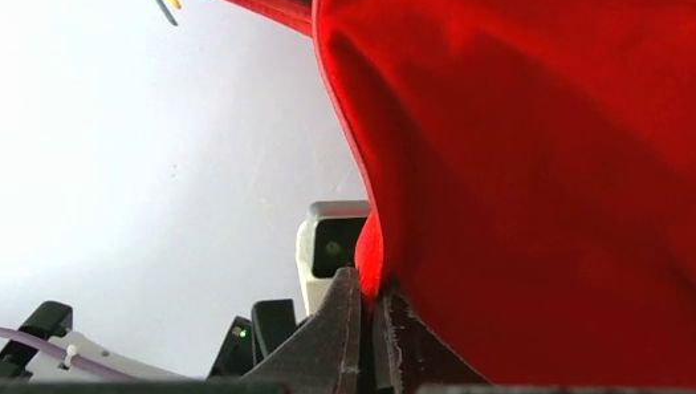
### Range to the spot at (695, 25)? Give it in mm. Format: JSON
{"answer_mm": 147}

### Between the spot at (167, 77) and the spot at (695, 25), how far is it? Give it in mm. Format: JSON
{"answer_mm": 673}

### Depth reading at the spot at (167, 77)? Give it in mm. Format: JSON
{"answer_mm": 732}

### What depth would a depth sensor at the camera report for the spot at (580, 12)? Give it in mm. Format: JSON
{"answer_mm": 149}

